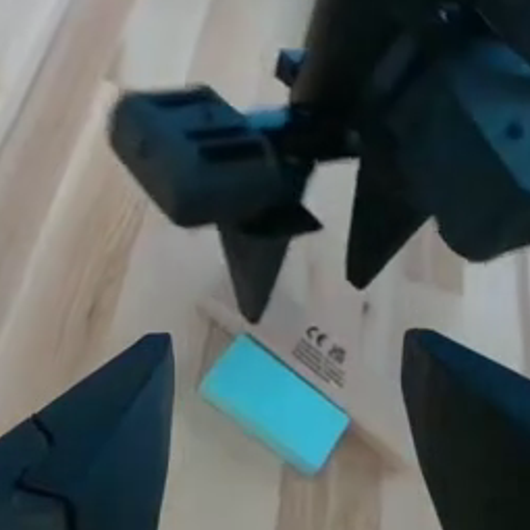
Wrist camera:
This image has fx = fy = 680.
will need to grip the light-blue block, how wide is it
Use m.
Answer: 0.033 metres
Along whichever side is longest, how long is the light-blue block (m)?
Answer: 0.062 metres
